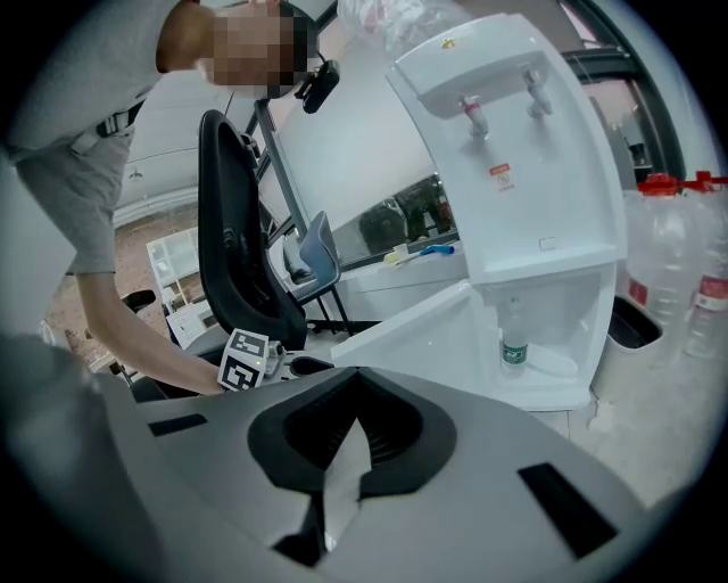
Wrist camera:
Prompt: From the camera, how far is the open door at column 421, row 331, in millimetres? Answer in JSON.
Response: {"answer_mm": 281}

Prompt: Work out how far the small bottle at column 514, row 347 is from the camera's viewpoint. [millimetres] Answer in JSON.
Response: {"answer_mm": 312}

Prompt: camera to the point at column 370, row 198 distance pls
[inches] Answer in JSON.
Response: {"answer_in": 44.0}

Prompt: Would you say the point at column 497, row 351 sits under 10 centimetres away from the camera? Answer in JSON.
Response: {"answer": false}

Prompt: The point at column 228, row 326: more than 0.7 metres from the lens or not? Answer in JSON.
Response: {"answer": false}

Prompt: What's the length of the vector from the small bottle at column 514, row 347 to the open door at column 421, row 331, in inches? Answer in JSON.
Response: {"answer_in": 10.5}

